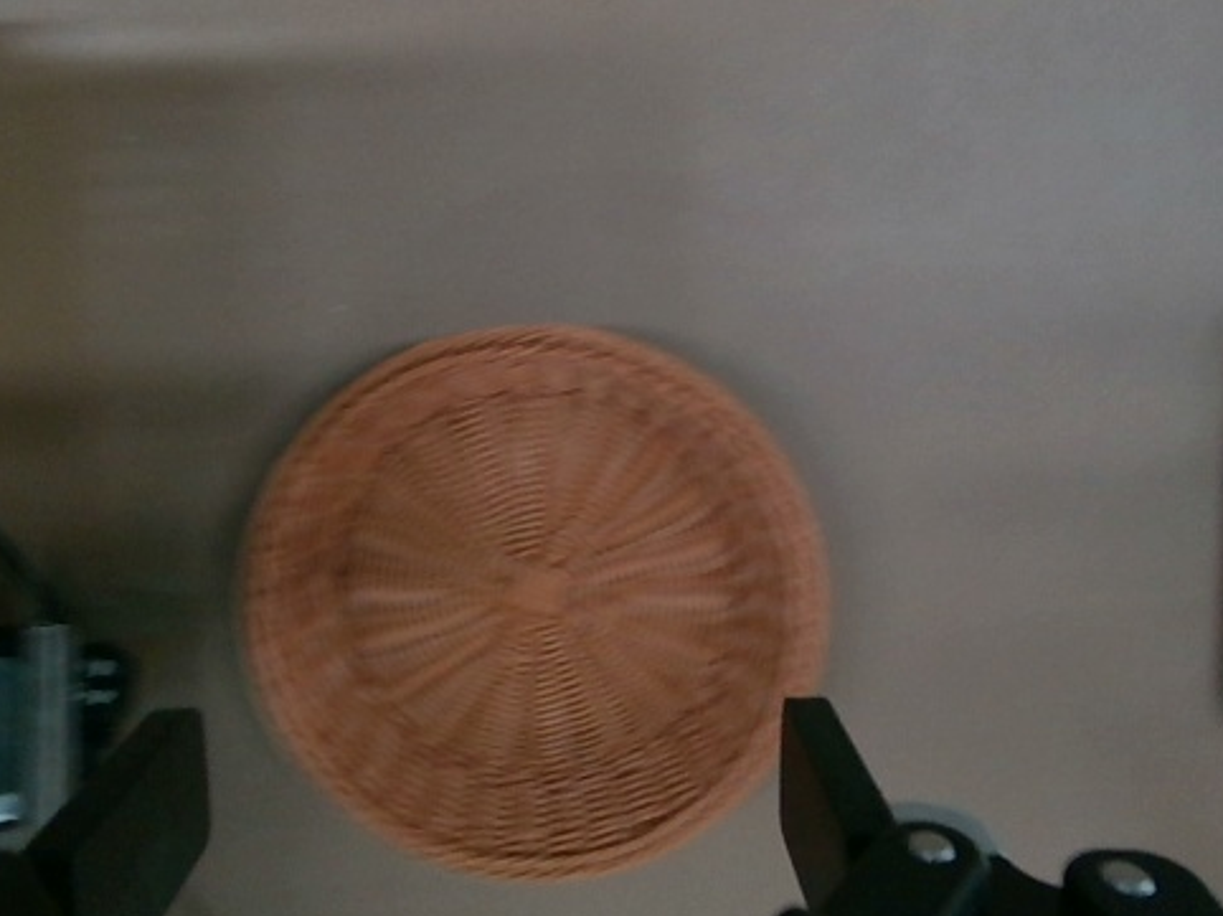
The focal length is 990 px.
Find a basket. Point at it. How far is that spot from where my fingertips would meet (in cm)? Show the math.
Where the fingertips would meet: at (560, 691), depth ≈ 16.3 cm
Basket: at (534, 559), depth ≈ 53.7 cm
Ahead = object depth - fingertip depth = 53.7 - 16.3 = 37.4 cm
Right of the fingertips ≈ -4.2 cm
Down from the fingertips ≈ 4.8 cm
Distance = sqrt(ahead^2 + right^2 + down^2) = sqrt(37.4^2 + (-4.2)^2 + 4.8^2) = 37.9 cm
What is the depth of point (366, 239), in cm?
52.1
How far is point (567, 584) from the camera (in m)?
0.54
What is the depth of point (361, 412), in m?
0.48
